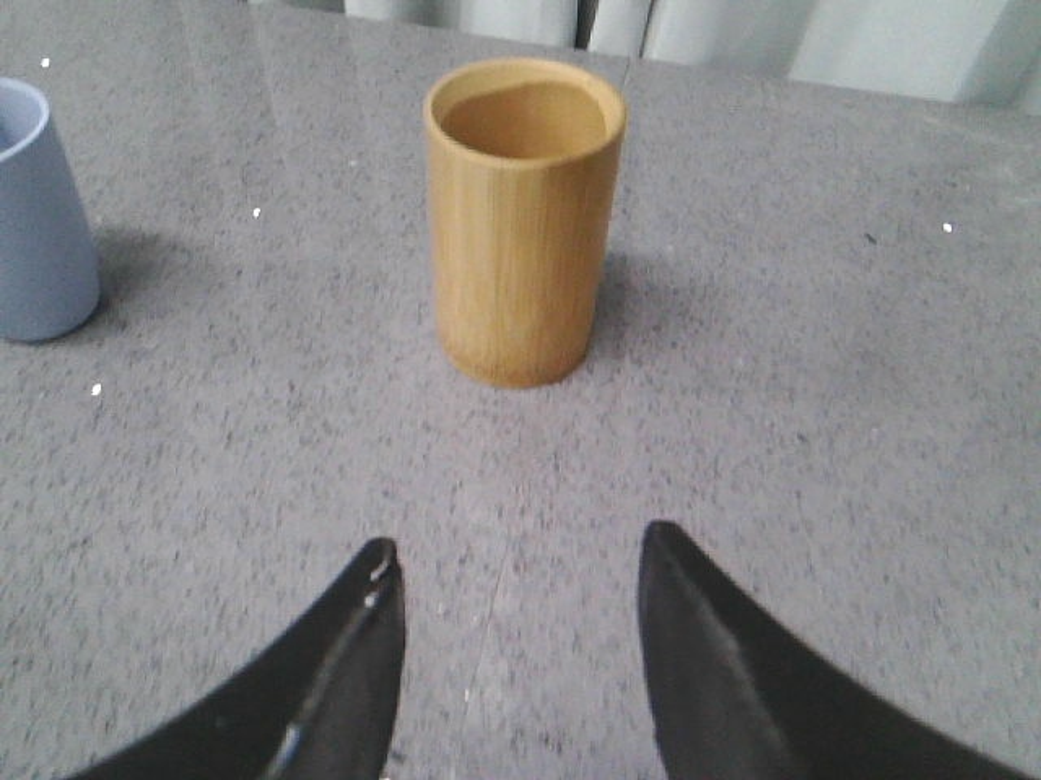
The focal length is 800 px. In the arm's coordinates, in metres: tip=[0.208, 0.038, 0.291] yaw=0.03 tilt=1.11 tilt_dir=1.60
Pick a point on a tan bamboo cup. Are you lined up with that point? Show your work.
Tan bamboo cup: pixel (526, 134)
Going straight down, the gripper lands: below the picture
Offset right in the picture ≈ 0.002 m
Offset up in the picture ≈ 0.263 m
Picture right, in the arm's axes = (cos(yaw), sin(yaw)) = (cos(0.03), sin(0.03)) = (1.000, 0.030)
Picture up, in the arm's axes = (-sin(yaw), cos(yaw)) = (-0.030, 1.000)
Move = offset right * picture right + offset up * picture up = 0.002 * (1.000, 0.030) + 0.263 * (-0.030, 1.000) = (-0.006, 0.263) m
Goal = tip + move = (0.208, 0.038) + (-0.006, 0.263) = (0.202, 0.301) m
Length of the move = sqrt((-0.006)^2 + 0.263^2) = 0.263 m
Lined up (within 0.02 m)? 0.263 >= 0.02, so no
